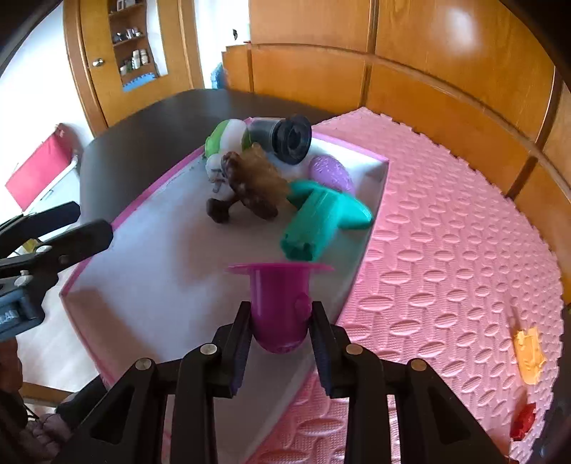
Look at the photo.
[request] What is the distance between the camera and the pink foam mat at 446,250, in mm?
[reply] 176 millimetres
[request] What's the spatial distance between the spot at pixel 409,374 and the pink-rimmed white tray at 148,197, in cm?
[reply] 22.4 centimetres
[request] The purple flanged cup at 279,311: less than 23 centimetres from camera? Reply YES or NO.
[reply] YES
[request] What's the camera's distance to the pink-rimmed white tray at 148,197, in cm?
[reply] 17.3 centimetres
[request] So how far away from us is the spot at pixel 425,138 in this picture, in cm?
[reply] 31.8 centimetres
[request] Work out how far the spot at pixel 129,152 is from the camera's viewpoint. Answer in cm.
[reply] 36.1 centimetres
